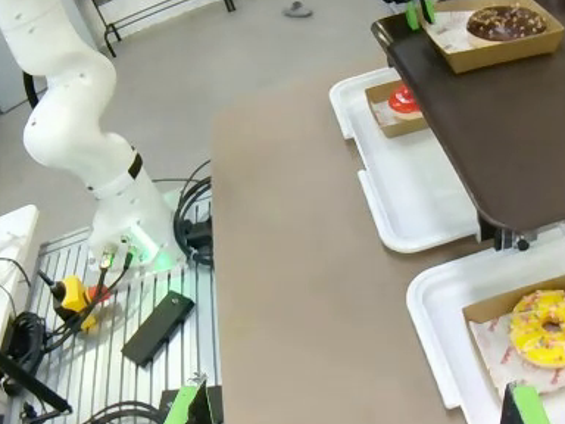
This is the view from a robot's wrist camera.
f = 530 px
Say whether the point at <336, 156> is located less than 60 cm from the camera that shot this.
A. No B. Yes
A.
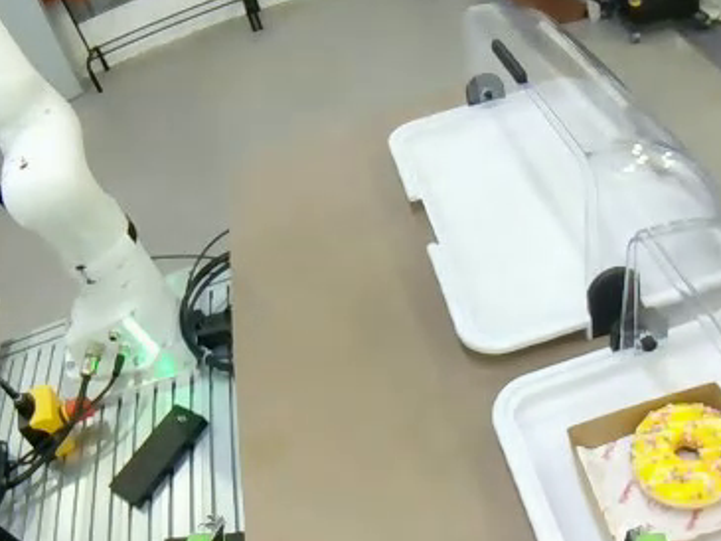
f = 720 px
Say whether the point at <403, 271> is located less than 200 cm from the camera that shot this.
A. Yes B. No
A.
